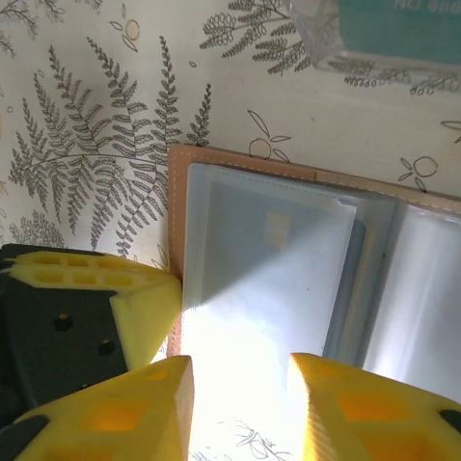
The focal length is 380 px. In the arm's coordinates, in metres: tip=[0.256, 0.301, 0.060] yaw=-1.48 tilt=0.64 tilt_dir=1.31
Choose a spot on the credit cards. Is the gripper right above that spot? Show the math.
Credit cards: at (275, 240)
Spot straight below the gripper: (307, 314)
Error right in the image ≈ -0.012 m
Error up in the image ≈ 0.024 m
Image right, in the arm's axes = (cos(yaw), sin(yaw)) = (cos(-1.48), sin(-1.48)) = (0.091, -0.996)
Image up, in the arm's axes = (-sin(yaw), cos(yaw)) = (0.996, 0.091)
Move = error right × image right + error up × image up = -0.012 × (0.091, -0.996) + 0.024 × (0.996, 0.091) = (0.023, 0.014) m
Goal = tip + move = (0.256, 0.301) + (0.023, 0.014) = (0.279, 0.315) m
Distance to move = √(0.023² + 0.014²) = 0.027 m
Lined up (within 0.02 m)? 0.027 ≥ 0.02, so no
